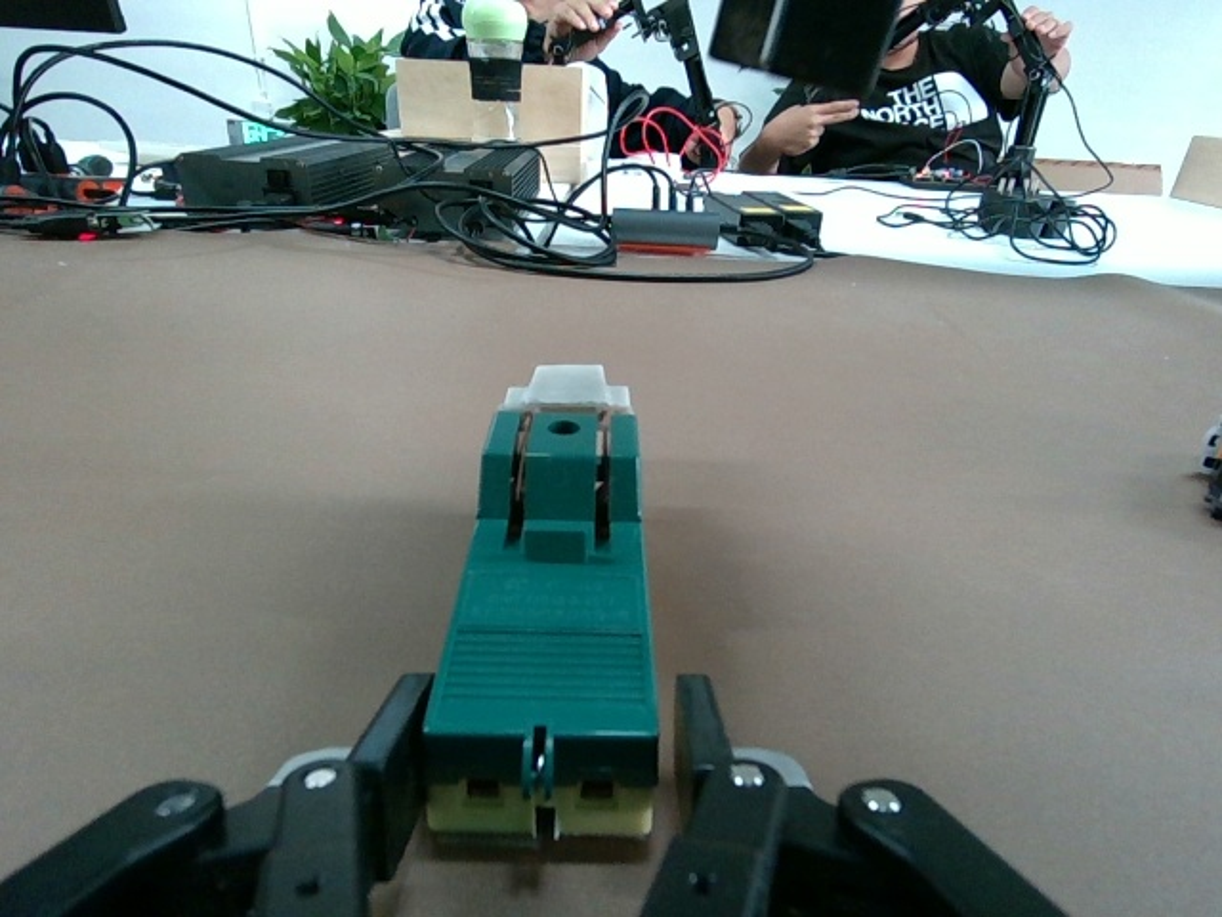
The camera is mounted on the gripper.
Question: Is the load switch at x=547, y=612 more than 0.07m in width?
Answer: No

